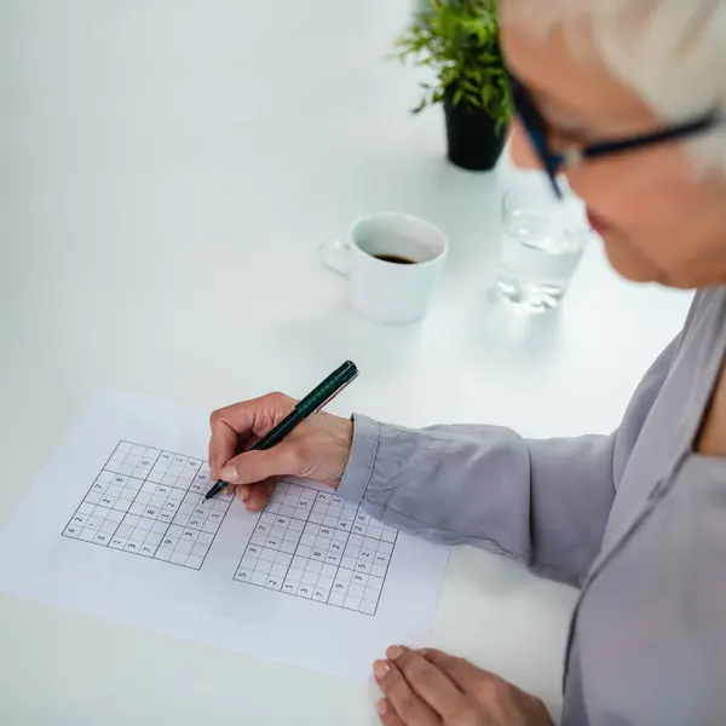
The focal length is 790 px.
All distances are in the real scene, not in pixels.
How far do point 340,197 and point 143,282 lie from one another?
0.34 metres

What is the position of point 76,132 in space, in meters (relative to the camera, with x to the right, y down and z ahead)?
(-0.43, -0.35, 1.19)

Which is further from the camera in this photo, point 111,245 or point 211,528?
point 111,245

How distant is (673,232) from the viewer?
47cm

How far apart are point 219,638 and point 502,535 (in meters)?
0.27

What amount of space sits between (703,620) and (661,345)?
21.3 inches

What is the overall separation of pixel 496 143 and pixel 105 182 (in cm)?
59

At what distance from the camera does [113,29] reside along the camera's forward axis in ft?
4.76

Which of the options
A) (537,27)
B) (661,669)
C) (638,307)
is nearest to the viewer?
(537,27)

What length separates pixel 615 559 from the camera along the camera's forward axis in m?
0.59

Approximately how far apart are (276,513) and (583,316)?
0.52 m

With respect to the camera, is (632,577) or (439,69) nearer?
(632,577)

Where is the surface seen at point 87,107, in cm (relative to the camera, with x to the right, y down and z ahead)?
(-44, -41, 125)

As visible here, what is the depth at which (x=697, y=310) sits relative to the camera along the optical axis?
0.65 metres

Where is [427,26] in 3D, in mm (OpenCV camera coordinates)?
(96, -502, 1174)

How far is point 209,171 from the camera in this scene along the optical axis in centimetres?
116

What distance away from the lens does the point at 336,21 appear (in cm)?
161

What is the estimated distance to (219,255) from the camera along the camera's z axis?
1021 millimetres

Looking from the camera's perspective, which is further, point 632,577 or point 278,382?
point 278,382

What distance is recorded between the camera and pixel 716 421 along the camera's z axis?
580 millimetres

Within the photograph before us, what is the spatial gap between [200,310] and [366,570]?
1.31 ft

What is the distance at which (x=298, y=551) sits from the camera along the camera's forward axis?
2.29ft

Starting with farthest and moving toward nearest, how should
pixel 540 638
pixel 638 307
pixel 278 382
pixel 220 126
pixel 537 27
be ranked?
pixel 220 126 → pixel 638 307 → pixel 278 382 → pixel 540 638 → pixel 537 27
